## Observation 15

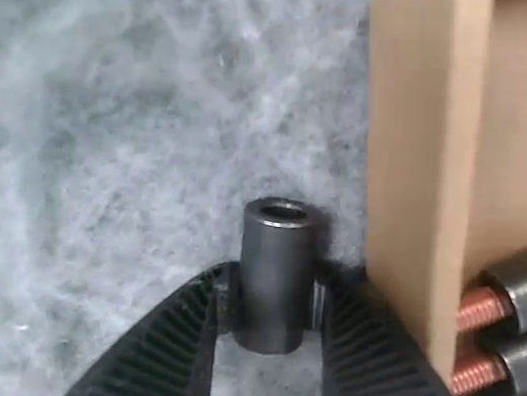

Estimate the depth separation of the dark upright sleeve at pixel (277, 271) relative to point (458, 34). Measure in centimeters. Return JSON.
{"answer_cm": 3.2}

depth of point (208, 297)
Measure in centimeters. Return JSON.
{"answer_cm": 10.7}

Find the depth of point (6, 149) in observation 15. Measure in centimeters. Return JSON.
{"answer_cm": 11.6}

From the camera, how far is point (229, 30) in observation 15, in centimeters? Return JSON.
{"answer_cm": 11.2}

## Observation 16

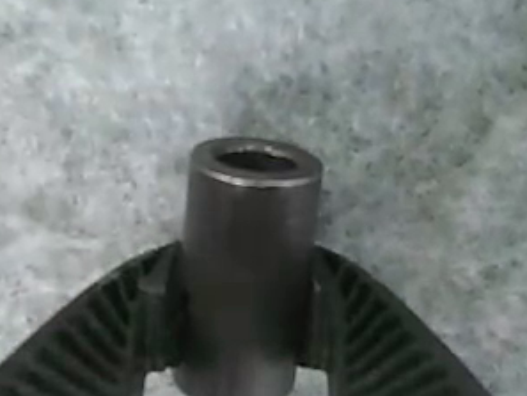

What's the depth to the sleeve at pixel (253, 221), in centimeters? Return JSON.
{"answer_cm": 10.7}

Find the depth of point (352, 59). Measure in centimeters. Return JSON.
{"answer_cm": 12.2}

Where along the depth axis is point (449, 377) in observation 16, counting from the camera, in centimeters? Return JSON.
{"answer_cm": 9.7}

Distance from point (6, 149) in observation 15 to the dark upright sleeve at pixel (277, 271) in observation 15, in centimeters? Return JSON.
{"answer_cm": 7.2}

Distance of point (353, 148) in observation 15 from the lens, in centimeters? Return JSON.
{"answer_cm": 12.2}

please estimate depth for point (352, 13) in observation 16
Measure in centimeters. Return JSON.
{"answer_cm": 12.0}

